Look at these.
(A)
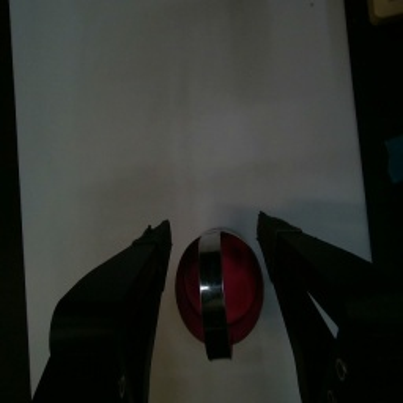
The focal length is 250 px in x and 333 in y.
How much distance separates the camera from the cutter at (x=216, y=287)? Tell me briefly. Maybe 4.5 in.
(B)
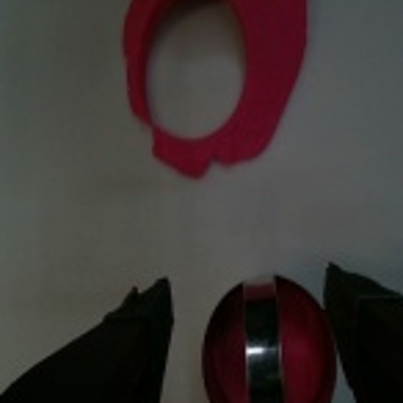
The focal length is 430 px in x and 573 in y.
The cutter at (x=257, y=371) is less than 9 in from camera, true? Yes.
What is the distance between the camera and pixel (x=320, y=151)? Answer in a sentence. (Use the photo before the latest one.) The camera is 6.8 in from pixel (x=320, y=151).
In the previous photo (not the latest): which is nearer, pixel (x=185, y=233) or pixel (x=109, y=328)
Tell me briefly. Pixel (x=109, y=328), by the look of it.
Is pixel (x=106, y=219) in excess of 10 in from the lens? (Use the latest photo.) No.
